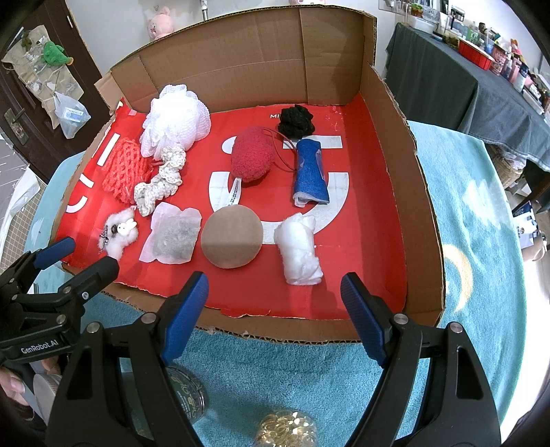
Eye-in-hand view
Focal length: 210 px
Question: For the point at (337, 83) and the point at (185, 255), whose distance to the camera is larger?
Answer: The point at (337, 83)

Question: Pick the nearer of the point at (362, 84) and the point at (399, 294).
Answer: The point at (399, 294)

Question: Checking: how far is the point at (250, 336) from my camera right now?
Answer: About 10.6 cm

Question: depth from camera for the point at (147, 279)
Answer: About 16.3 cm

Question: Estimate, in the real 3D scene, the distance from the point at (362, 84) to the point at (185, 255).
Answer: About 26.5 cm

